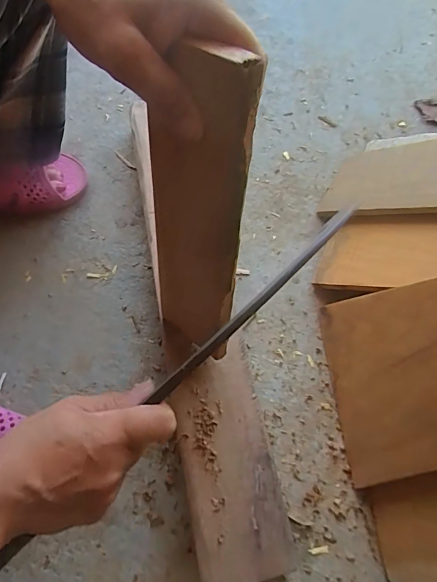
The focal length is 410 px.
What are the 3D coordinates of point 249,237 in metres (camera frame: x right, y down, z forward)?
(0.040, -0.080, 0.573)

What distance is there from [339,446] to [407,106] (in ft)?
1.776

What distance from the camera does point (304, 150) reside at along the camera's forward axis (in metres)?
0.621

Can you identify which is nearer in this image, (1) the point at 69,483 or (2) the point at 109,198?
(1) the point at 69,483

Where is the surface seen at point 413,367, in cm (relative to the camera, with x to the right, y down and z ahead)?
(18.1, 6.6, 42.8)

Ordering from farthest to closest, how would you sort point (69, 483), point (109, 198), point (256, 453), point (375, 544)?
1. point (109, 198)
2. point (375, 544)
3. point (256, 453)
4. point (69, 483)

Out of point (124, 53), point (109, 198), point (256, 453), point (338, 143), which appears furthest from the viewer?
point (338, 143)

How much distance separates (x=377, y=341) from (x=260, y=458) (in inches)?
6.73

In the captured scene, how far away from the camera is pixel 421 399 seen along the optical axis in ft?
1.378

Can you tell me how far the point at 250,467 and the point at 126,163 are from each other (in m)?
0.417

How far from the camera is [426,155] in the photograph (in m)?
0.525

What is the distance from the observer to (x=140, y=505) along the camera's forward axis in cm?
47.1

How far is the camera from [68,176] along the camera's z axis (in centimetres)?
54.5

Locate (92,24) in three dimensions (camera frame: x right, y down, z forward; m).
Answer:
(-0.059, -0.125, 0.166)

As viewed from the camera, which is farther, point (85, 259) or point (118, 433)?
point (85, 259)

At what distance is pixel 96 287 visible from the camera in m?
0.525

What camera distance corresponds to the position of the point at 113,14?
0.544 feet

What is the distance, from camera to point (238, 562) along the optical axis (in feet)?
1.345

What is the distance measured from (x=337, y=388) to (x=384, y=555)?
157 mm

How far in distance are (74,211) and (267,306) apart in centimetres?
29.4

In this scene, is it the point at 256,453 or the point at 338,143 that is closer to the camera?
the point at 256,453

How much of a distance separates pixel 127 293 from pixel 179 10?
0.395 meters

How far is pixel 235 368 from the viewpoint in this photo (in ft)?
1.498
